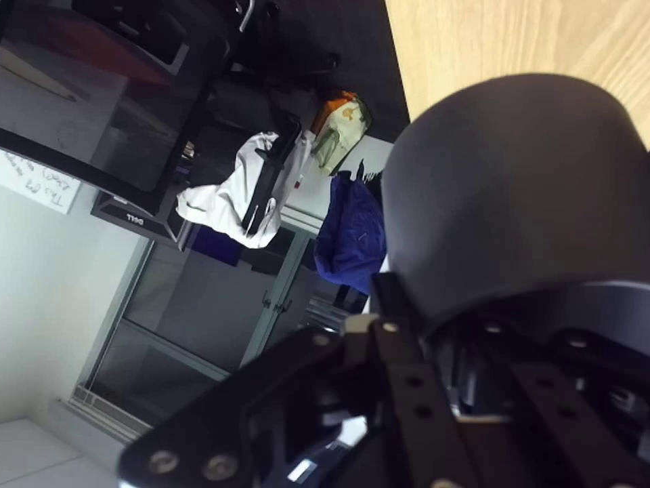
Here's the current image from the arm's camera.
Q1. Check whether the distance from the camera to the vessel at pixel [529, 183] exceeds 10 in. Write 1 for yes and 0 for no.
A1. 0

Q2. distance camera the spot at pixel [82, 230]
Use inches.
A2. Approximately 119.8 in

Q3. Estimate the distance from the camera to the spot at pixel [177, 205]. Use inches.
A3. Approximately 116.4 in

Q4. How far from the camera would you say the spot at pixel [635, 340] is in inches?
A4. Approximately 6.6 in

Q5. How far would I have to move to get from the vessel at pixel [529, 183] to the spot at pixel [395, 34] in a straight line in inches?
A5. Approximately 17.0 in

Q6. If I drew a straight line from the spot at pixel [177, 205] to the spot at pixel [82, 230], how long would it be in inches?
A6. Approximately 24.7 in

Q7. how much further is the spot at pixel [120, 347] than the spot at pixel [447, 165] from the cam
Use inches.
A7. Approximately 137.2 in

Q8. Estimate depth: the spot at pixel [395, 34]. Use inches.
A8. Approximately 20.5 in

